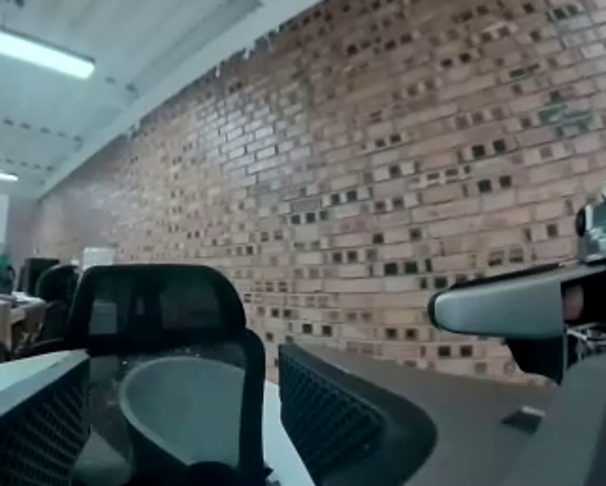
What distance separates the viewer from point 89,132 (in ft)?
9.00

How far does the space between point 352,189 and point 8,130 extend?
3960 millimetres

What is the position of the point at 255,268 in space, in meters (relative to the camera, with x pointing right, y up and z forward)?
(-0.232, -0.129, 1.426)

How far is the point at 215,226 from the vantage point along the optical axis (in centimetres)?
155.6

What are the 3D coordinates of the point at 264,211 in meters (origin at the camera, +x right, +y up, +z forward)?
(-0.185, 0.153, 1.415)

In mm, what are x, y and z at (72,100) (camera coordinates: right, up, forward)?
(-2274, 1492, 2021)

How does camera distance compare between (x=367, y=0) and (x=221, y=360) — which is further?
(x=367, y=0)

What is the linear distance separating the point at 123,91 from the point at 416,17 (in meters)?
2.54

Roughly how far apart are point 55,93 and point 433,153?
10.398 feet

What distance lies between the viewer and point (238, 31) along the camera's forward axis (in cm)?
152.0

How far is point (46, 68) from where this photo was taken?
147.5 centimetres

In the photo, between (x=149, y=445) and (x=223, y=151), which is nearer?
(x=149, y=445)

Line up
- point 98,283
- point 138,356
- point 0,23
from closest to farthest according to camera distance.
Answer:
1. point 98,283
2. point 138,356
3. point 0,23

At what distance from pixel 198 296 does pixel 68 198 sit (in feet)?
11.98

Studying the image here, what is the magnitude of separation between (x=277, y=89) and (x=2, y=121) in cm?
342.4

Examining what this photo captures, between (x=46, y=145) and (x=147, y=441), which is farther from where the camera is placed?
(x=46, y=145)

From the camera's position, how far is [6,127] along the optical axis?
1.96 m

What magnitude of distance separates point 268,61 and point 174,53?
1104 mm

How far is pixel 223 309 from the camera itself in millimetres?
555

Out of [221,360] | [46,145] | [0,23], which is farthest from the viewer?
[46,145]

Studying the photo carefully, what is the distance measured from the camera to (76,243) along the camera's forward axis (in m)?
2.58

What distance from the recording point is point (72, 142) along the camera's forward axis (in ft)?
9.07

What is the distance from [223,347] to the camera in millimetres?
588
